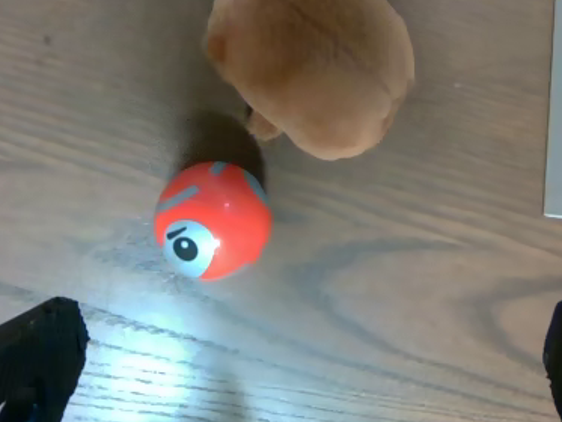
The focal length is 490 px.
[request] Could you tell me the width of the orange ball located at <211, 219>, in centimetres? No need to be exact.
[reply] 5 centimetres
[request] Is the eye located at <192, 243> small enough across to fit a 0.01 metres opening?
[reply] No
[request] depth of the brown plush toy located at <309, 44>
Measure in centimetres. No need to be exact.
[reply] 22 centimetres
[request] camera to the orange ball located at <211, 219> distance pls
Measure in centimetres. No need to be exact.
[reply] 22 centimetres
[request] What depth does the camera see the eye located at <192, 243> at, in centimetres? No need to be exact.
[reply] 22 centimetres
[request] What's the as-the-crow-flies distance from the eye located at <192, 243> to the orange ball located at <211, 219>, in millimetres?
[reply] 14 millimetres
